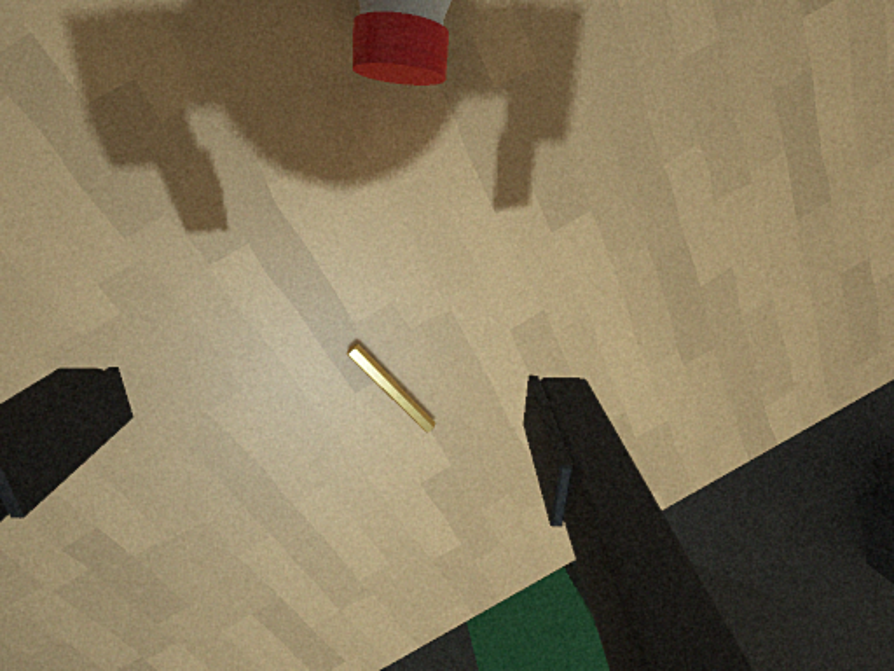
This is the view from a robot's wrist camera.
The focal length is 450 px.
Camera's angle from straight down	23 degrees
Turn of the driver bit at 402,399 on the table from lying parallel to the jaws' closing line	50 degrees
